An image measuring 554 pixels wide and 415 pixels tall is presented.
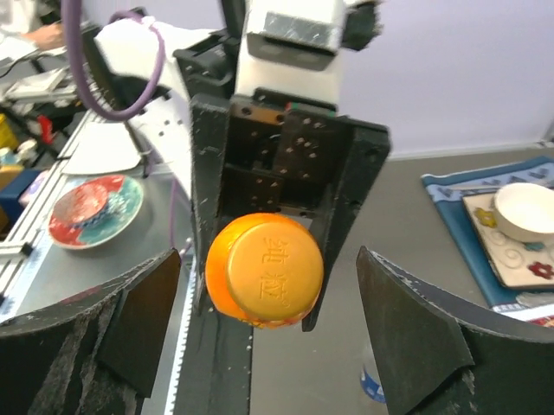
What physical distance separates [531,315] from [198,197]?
594mm

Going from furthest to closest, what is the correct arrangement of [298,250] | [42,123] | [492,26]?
[42,123] > [492,26] > [298,250]

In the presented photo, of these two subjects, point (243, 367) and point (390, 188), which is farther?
point (390, 188)

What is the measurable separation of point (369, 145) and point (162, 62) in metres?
0.269

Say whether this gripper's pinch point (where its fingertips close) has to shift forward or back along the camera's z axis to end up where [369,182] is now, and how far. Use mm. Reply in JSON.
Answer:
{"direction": "forward", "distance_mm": 43}

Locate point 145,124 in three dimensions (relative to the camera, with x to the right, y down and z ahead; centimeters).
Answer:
(-19.3, -12.7, 49.8)

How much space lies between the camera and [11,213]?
1.398 m

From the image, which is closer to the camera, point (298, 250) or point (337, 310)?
point (298, 250)

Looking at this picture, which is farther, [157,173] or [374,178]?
[157,173]

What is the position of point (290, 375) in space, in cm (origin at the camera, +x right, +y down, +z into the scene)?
(2.1, 25.8, 52.6)

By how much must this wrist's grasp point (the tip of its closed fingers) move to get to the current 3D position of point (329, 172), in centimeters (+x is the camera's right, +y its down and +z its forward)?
(3.6, -4.3, 5.8)

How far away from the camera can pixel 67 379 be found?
6.8 centimetres

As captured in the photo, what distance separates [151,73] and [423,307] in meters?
0.386

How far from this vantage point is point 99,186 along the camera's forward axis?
0.781 m

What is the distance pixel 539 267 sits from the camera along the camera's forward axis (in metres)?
0.577

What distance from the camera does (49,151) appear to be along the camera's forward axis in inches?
37.43

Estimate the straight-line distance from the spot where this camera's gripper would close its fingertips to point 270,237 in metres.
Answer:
0.018

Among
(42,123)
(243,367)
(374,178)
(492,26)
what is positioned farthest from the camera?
(42,123)

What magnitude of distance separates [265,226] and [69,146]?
1073mm

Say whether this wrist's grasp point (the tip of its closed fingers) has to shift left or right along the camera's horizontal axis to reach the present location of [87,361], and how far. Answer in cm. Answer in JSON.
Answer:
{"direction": "left", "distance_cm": 3.9}

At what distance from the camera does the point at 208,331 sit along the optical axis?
1.903 feet

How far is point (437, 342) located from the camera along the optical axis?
0.078m

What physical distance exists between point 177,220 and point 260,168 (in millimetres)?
589

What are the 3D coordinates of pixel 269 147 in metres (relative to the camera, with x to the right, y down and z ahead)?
(-0.004, -0.038, 0.205)

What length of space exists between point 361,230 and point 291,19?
1.923 ft

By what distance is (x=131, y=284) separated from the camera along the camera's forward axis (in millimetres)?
100

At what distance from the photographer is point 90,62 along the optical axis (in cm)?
42.8
